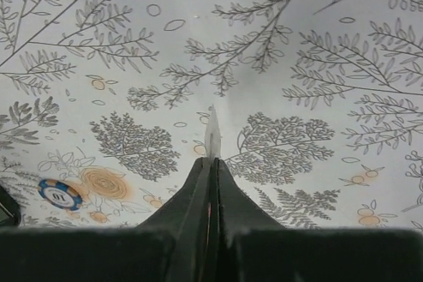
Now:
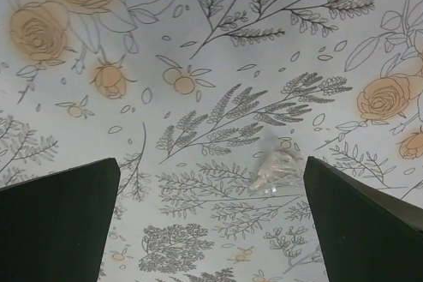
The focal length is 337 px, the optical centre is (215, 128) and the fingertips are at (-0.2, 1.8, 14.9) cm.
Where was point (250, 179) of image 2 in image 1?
out of view
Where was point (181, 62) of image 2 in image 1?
out of view
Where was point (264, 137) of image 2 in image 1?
out of view
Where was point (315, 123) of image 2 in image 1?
out of view
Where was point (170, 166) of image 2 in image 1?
[329, 20]
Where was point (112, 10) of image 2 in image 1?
out of view
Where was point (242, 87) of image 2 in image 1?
out of view
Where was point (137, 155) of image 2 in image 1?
out of view
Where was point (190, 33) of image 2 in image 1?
out of view
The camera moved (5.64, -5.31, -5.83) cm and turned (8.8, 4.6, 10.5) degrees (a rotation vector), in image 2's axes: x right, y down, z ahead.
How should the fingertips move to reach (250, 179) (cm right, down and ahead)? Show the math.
Same point in image 1: out of view, so can't triangulate
Depth by eye: about 21.0 cm
Right of the camera = (x - centre x) * depth / focal length = (250 - 215) * 21.0 / 337 = 2.2 cm
Down from the camera = (y - centre y) * depth / focal length = (179 - 128) * 21.0 / 337 = 3.2 cm
Offset = (right, down, depth) - fingertips = (2.2, 3.2, 21.0) - (-0.2, 1.8, 14.9) = (2.4, 1.4, 6.1) cm
Between the fingers? no
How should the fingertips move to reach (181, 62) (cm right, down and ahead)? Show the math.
Same point in image 1: out of view, so can't triangulate
Depth by eye: about 16.7 cm
Right of the camera = (x - centre x) * depth / focal length = (181 - 215) * 16.7 / 337 = -1.7 cm
Down from the camera = (y - centre y) * depth / focal length = (62 - 128) * 16.7 / 337 = -3.3 cm
Offset = (right, down, depth) - fingertips = (-1.7, -3.3, 16.7) - (-0.2, 1.8, 14.9) = (-1.5, -5.1, 1.8) cm
Between the fingers? no
